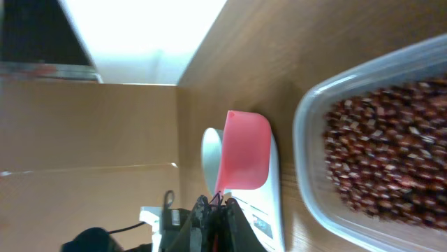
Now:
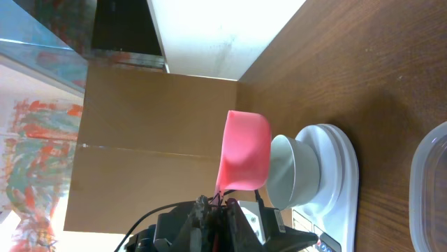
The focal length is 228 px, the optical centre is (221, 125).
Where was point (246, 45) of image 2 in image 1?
[178, 49]
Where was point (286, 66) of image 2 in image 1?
[214, 66]
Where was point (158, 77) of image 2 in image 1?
[91, 88]
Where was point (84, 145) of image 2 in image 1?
[4, 173]
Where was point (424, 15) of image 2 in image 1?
[302, 15]
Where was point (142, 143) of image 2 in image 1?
[79, 160]
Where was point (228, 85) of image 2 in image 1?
[166, 90]
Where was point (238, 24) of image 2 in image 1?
[165, 29]
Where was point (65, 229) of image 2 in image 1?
out of view
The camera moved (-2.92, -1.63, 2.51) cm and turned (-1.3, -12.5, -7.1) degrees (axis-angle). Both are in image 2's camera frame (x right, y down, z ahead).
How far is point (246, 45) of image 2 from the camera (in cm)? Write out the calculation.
Same point in image 1: (178, 49)
Lens distortion: small
Corrected for the turn = (178, 49) rotated by (1.3, 12.5, 7.1) degrees = (238, 43)
Parallax in x = 238 - 246 = -8 px, too small to triangulate
Depth: about 77.5 cm
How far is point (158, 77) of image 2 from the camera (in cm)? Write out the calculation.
Same point in image 1: (91, 88)
Lens distortion: small
Corrected for the turn = (91, 88) rotated by (1.3, 12.5, 7.1) degrees = (155, 75)
Parallax in x = 155 - 158 = -3 px, too small to triangulate
Depth: about 116.0 cm
